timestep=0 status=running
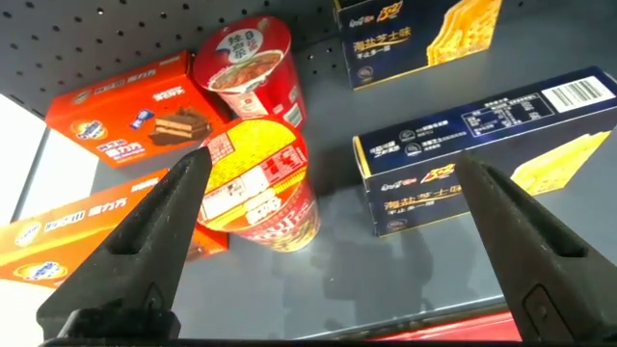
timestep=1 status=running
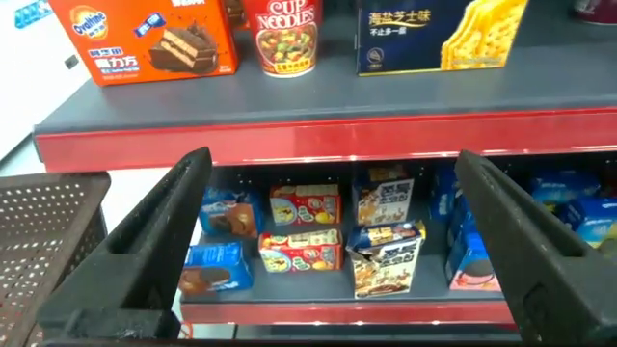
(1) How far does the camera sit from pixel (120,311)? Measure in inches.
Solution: 2.5
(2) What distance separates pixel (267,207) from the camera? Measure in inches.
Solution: 29.2
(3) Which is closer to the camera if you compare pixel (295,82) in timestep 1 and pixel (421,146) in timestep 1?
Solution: pixel (421,146) in timestep 1
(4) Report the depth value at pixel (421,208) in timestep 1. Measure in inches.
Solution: 29.2
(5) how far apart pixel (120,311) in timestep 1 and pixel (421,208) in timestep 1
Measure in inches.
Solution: 29.3
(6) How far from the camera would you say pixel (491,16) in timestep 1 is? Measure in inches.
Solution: 12.4
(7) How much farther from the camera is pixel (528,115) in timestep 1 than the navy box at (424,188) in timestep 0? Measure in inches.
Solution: 3.0
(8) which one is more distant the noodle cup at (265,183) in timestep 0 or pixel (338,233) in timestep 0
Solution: pixel (338,233) in timestep 0
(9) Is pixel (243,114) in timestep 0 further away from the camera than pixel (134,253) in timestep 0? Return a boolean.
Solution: true
